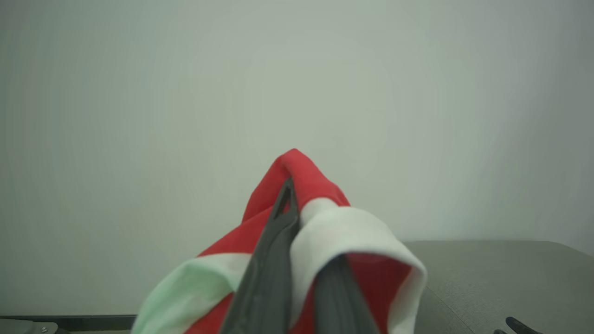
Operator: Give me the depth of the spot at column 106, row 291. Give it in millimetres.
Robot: Approximately 556 mm
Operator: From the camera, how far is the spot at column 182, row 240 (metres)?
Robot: Approximately 0.57 m
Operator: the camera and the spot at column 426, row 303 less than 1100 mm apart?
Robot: Yes
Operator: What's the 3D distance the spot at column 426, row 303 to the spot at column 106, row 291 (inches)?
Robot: Approximately 31 in
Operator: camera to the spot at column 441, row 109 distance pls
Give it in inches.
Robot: Approximately 24 in
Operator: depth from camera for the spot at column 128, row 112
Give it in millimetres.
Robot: Approximately 445 mm
